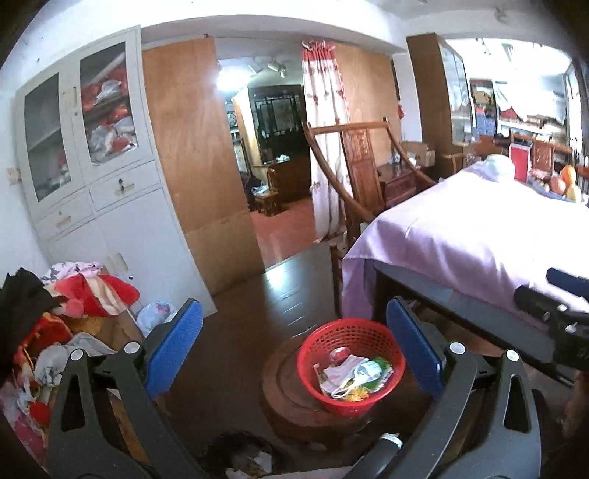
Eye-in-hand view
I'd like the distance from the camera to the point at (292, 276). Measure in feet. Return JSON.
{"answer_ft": 5.4}
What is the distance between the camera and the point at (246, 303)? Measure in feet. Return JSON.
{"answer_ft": 4.7}
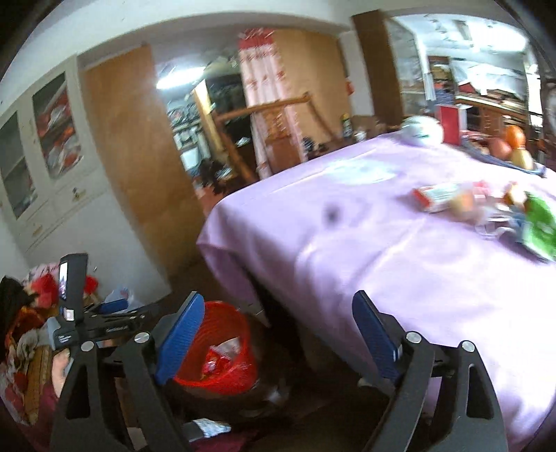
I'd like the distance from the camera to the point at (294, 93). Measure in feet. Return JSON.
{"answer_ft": 5.9}
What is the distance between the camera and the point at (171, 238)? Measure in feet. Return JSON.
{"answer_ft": 5.3}
